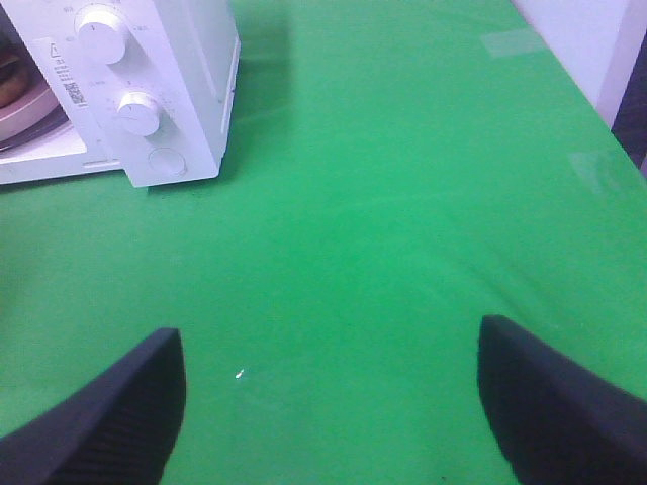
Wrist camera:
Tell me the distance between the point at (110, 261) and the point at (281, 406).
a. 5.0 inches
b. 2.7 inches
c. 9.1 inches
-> c
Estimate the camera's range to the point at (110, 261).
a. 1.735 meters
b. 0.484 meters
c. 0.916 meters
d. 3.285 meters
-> b
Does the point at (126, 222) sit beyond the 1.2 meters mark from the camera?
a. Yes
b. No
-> b
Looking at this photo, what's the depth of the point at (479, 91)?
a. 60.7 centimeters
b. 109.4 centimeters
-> a
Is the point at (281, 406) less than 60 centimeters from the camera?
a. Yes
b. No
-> a
